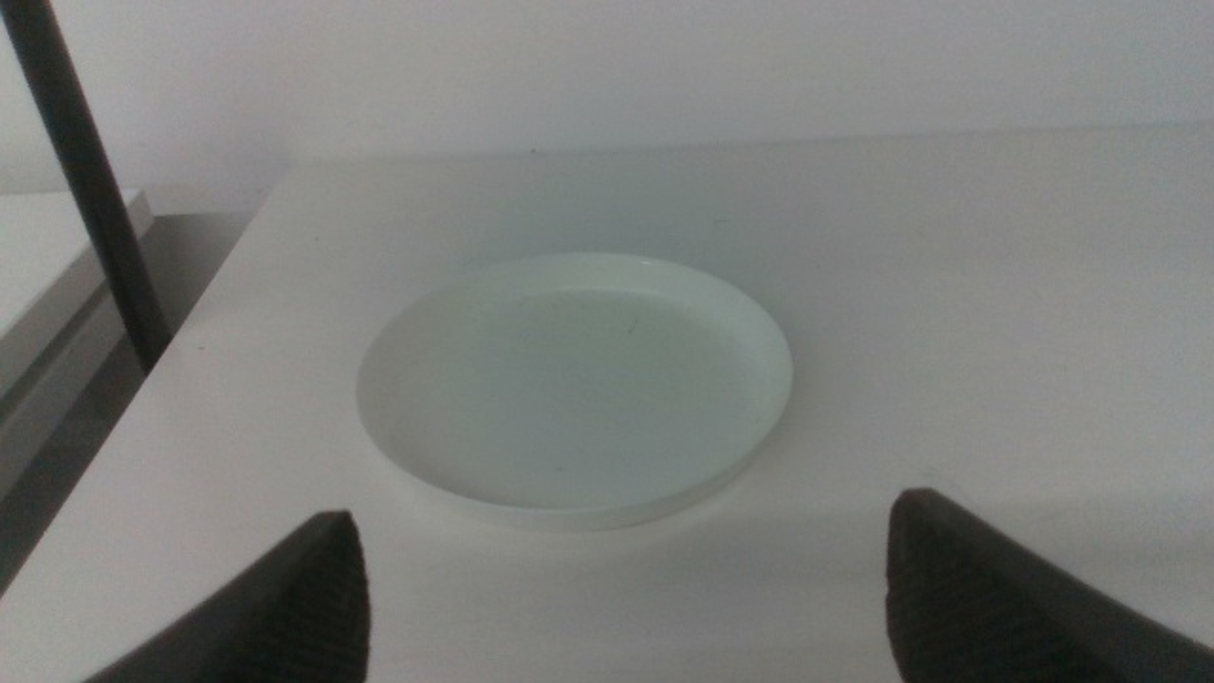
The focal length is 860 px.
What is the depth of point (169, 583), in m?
0.304
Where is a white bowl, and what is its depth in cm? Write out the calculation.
Location: (575, 382)
Edge pixels: (359, 391), (788, 391)
Span in the image = 788 - 359 = 429 px
Physical span ≈ 18.3 cm
Distance from the camera = focal length · physical span / span in the image = 860 · 18.3 / 429 = 36.7 cm
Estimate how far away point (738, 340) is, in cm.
40.6
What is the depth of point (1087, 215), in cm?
51.7
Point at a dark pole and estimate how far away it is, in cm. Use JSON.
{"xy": [44, 57], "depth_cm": 35.5}
